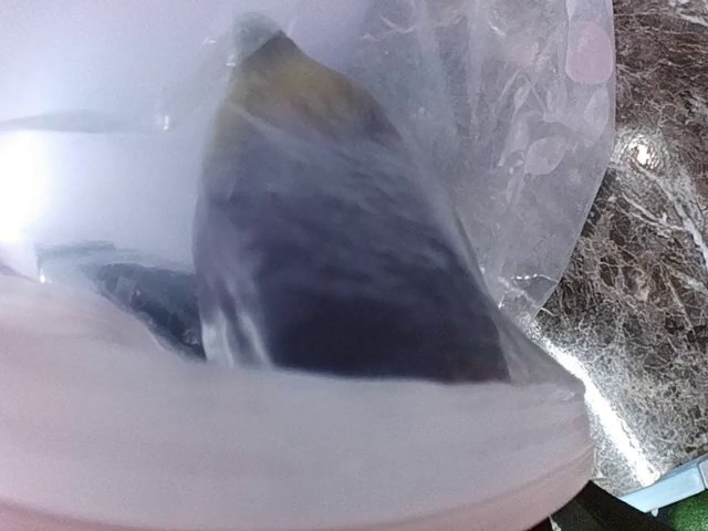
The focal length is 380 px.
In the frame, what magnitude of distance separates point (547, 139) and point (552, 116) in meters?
0.02

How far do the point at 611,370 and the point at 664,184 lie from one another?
0.12m

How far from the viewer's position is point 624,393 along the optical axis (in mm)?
182

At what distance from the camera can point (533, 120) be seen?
0.25 meters

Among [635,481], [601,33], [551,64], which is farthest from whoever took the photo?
[551,64]

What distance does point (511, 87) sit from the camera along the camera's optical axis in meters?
0.25

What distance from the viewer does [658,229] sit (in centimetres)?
16.9

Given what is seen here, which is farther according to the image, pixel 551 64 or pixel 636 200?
pixel 551 64

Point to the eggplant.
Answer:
(333,299)

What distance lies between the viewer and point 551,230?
0.24 m

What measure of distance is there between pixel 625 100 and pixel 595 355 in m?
0.17

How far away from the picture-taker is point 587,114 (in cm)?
21.2

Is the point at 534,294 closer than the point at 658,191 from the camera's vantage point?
No

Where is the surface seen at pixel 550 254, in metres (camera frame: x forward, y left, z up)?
(0.246, -0.149, 0.008)

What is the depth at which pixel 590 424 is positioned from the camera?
7.91 inches

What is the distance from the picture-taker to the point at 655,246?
171 mm

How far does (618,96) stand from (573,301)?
0.14 metres

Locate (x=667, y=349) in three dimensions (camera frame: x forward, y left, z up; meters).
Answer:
(0.159, -0.186, -0.047)
